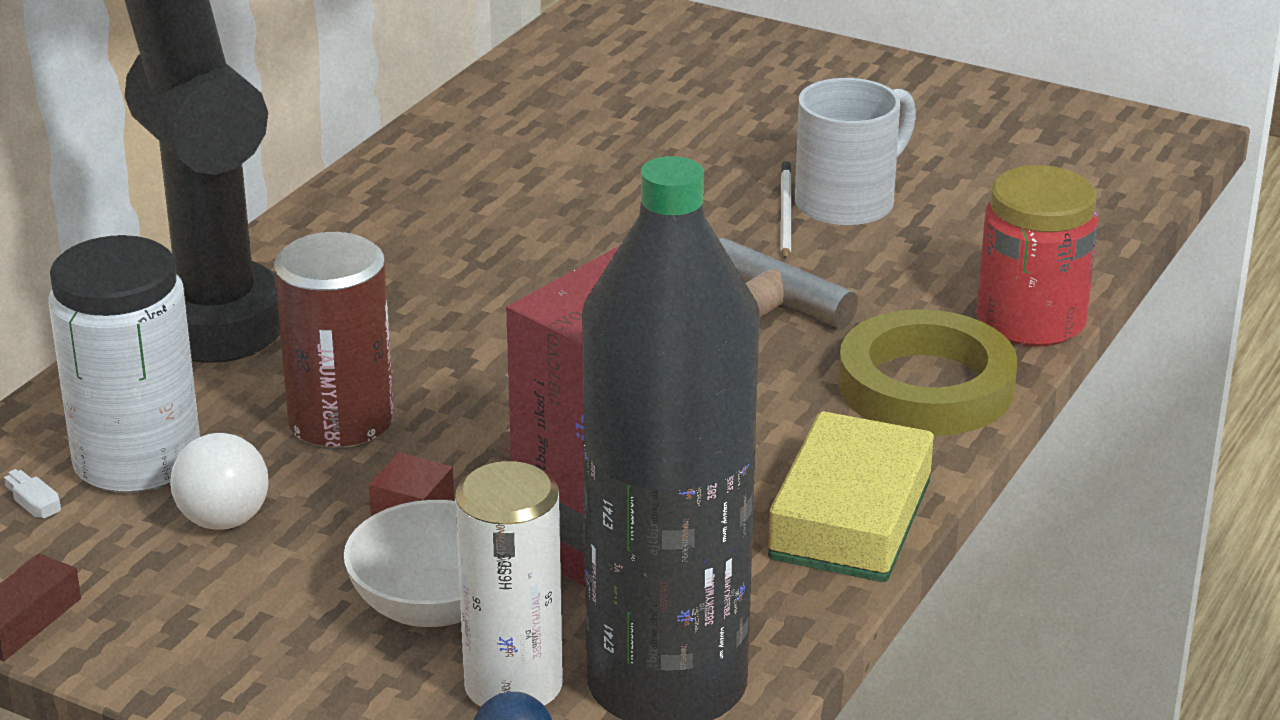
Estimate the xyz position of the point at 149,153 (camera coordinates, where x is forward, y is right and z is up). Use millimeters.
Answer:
(1849, -365, 154)

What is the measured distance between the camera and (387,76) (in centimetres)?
211.7

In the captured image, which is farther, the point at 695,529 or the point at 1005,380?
the point at 1005,380

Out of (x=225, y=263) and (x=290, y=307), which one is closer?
(x=290, y=307)

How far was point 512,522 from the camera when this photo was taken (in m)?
1.253

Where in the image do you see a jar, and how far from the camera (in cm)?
(123, 361), 144.1 cm

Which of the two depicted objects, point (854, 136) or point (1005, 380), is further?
point (854, 136)

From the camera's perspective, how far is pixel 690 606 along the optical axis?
127.4 centimetres

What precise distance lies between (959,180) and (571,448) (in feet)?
1.857

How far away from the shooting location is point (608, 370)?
1.211 m

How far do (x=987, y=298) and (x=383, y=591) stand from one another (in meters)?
0.473

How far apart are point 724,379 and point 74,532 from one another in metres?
0.463

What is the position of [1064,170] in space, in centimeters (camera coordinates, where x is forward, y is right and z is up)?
(163.2, 27.9, 12.5)

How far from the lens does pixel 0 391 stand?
5.797ft

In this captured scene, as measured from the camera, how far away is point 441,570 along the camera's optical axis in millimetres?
1427

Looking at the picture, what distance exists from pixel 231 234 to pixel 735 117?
482mm

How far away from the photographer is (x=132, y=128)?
1823mm

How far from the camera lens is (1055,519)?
7.150 feet

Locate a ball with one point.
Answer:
(219,481)
